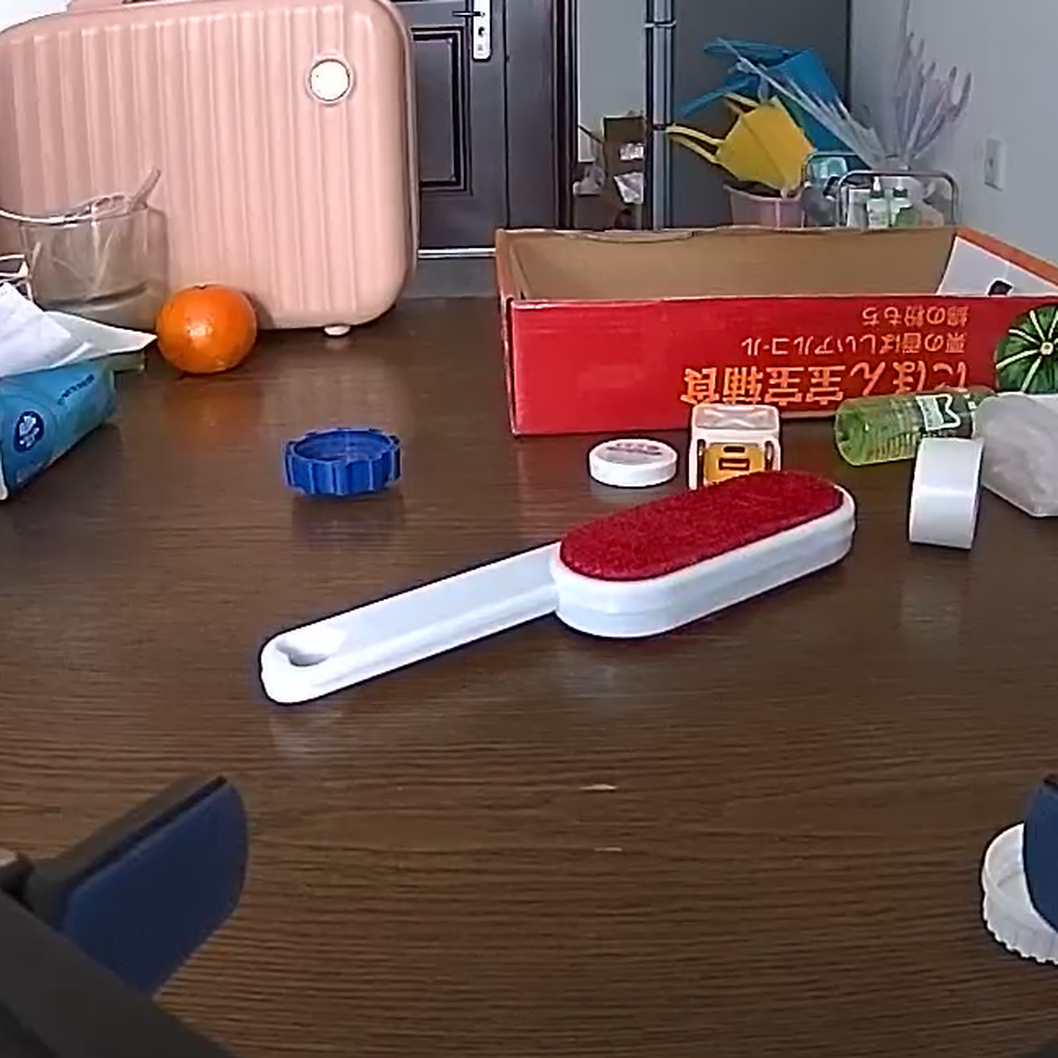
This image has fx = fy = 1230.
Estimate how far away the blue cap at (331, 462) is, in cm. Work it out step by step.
Physical size ≈ 5.2 cm
Edge pixels: (284, 462), (399, 462)
Size in the image = 399 − 284 = 115 px
Depth = focal length × physical size ÷ size in the image = 1230 × 5.2 ÷ 115 = 55.6 cm
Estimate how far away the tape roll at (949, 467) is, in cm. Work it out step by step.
Physical size ≈ 4.3 cm
Edge pixels: (940, 546), (948, 439)
Size in the image = √((948 − 940)² + (546 − 439)²) = 107 px
Depth = focal length × physical size ÷ size in the image = 1230 × 4.3 ÷ 107 = 49.4 cm
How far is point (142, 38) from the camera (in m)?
0.718
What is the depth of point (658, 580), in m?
0.413
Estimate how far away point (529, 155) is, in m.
4.963
